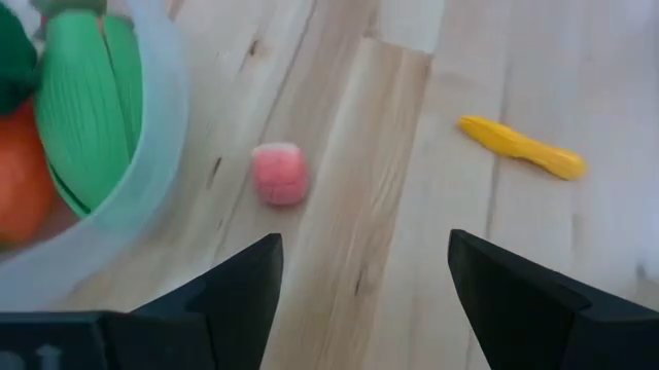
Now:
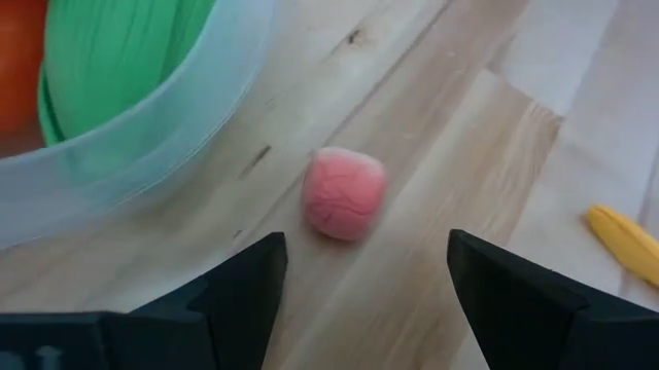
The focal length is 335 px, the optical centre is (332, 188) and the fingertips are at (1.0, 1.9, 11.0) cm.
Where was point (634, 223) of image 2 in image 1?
[494, 119]
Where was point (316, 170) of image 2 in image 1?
[254, 165]
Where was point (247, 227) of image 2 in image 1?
[225, 217]
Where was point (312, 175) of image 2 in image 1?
[253, 169]
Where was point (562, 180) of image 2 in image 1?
[439, 104]
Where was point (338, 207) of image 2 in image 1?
[276, 185]
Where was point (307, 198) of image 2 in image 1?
[256, 185]
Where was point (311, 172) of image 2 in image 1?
[252, 167]
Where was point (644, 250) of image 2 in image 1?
[500, 137]
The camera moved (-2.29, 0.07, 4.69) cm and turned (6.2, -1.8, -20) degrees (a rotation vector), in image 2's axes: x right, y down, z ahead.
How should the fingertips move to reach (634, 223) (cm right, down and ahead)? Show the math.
In image 1: (494, 119)
Lens distortion: small
Corrected for the turn = (494, 119) rotated by (-6.2, 1.8, 20) degrees = (514, 216)
Shift in x = 514 - 634 = -120 px
Pixels from centre = 514 - 332 = 182 px
Depth = (focal length * move right - pixels from centre * move ahead) / shift = (335 * (-2.29) - 182 * 4.69) / (-120) = (-767.15 - 853.58) / (-120) = -1620.73 / (-120) = 13.5 cm
Right of the camera = (x - centre x) * depth / focal length = (634 - 332) * 13.5 / 335 = 12.2 cm
Down from the camera = (y - centre y) * depth / focal length = (223 - 188) * 13.5 / 335 = 1.4 cm
Offset = (right, down, depth) - fingertips = (12.2, 1.4, 13.5) - (1.0, 1.9, 11.0) = (11.2, -0.5, 2.5) cm
Between the fingers? no
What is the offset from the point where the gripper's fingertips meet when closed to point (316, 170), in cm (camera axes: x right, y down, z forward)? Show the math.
In image 1: (254, 165)
Lens distortion: small
Corrected for the turn = (254, 165) rotated by (-6.2, 1.8, 20) degrees = (271, 177)
Shift in x = 271 - 316 = -45 px
Pixels from centre = 271 - 332 = -61 px
Depth = (focal length * move right - pixels from centre * move ahead) / shift = (335 * (-2.29) - (-61) * 4.69) / (-45) = (-767.15 - (-286.09)) / (-45) = -481.06 / (-45) = 10.7 cm
Right of the camera = (x - centre x) * depth / focal length = (316 - 332) * 10.7 / 335 = -0.5 cm
Down from the camera = (y - centre y) * depth / focal length = (170 - 188) * 10.7 / 335 = -0.6 cm
Offset = (right, down, depth) - fingertips = (-0.5, -0.6, 10.7) - (1.0, 1.9, 11.0) = (-1.5, -2.5, -0.3) cm
Between the fingers? no
